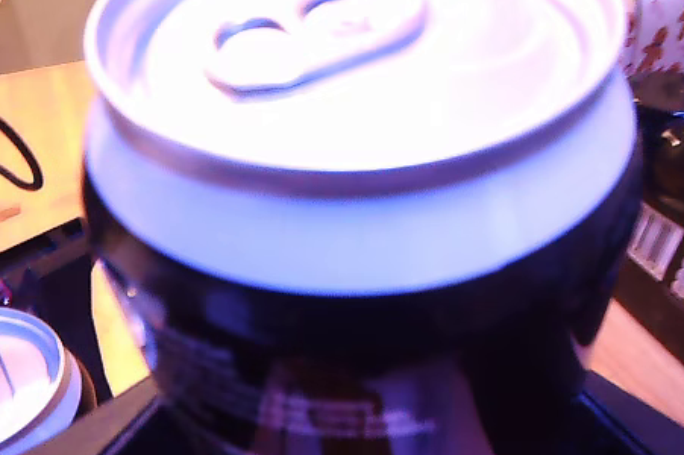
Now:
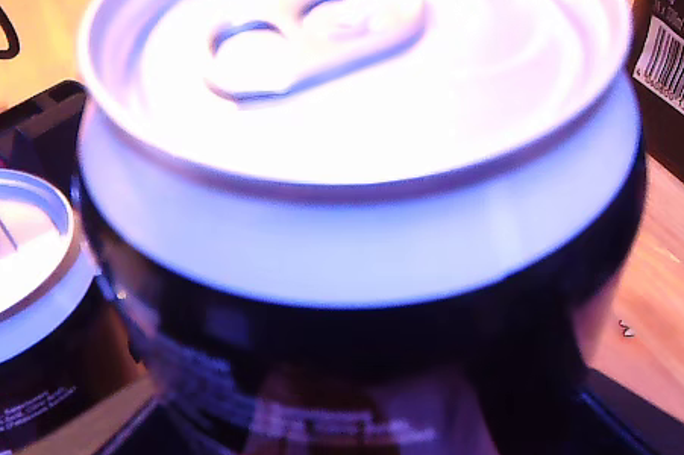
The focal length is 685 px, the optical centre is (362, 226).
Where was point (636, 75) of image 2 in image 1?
hidden
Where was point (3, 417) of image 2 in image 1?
out of view
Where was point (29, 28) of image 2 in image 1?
[50, 137]
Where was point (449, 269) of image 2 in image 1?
moved
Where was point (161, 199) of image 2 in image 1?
moved
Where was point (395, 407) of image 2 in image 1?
moved
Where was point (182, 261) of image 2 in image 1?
moved
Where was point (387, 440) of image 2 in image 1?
moved
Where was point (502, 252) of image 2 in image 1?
moved
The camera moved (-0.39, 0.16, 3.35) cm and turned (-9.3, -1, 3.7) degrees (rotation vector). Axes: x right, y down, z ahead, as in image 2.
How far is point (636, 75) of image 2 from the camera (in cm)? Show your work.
Same point in image 1: hidden, so can't triangulate
Estimated depth ≈ 37.0 cm
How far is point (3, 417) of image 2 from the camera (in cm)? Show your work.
Same point in image 1: out of view, so can't triangulate
Estimated depth ≈ 15.1 cm
